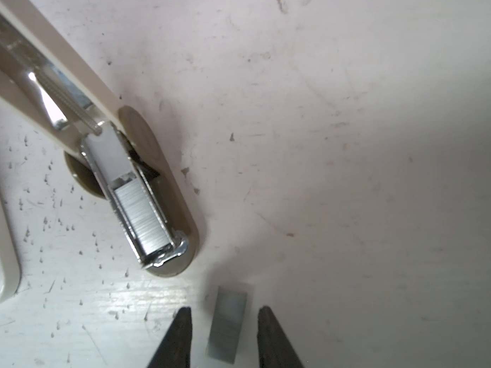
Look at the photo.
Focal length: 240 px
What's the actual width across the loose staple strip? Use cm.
1.3
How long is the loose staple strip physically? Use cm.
3.0
